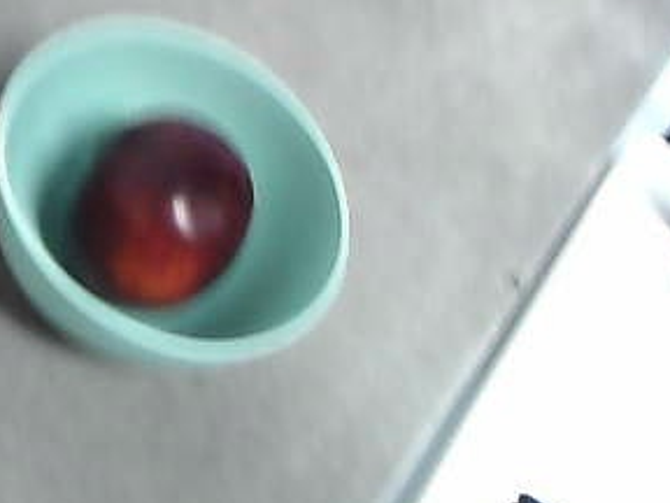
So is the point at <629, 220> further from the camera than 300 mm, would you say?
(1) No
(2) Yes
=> (2) Yes
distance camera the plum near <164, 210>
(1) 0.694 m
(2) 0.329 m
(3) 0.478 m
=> (2) 0.329 m
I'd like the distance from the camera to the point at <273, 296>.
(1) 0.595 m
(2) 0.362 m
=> (2) 0.362 m
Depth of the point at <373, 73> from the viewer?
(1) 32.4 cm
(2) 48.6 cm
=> (2) 48.6 cm
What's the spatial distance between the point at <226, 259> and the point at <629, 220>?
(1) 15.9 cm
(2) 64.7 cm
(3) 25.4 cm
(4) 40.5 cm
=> (3) 25.4 cm
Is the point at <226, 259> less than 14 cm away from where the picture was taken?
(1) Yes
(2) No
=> (2) No
